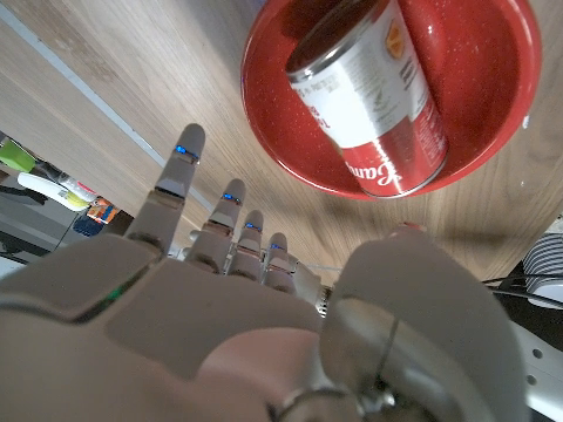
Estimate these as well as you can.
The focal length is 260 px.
estimated depth of the spot at [8, 235] (millimetres): 1514
depth of the spot at [421, 47] (millimetres): 165
depth of the spot at [58, 230] (millimetres): 1878
3D dist the spot at [421, 47] to the spot at [11, 259] (millimetres): 2129
depth order the spot at [495, 226] vs the spot at [313, 229] - farther: spot at [313, 229]
closest between the spot at [211, 59] and the spot at [11, 259]: spot at [211, 59]
est. distance the spot at [313, 229] to the spot at [58, 230] (millimetres): 2172
